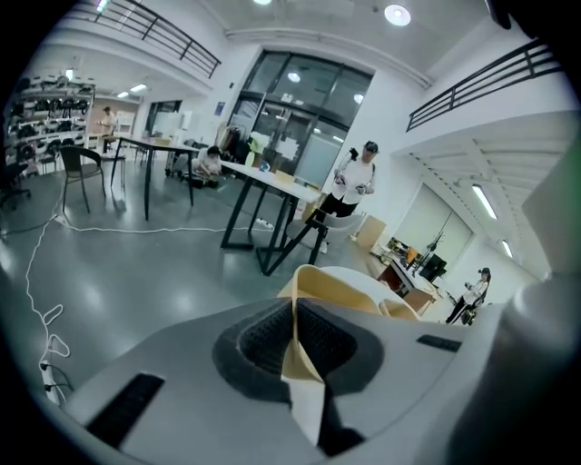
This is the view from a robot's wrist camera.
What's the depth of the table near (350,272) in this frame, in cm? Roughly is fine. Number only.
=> 40
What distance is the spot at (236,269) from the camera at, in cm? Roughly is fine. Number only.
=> 107
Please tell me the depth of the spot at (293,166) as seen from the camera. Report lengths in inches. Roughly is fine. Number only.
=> 140
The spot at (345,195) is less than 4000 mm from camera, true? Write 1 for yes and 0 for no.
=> 1
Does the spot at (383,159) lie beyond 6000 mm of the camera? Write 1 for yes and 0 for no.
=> 0
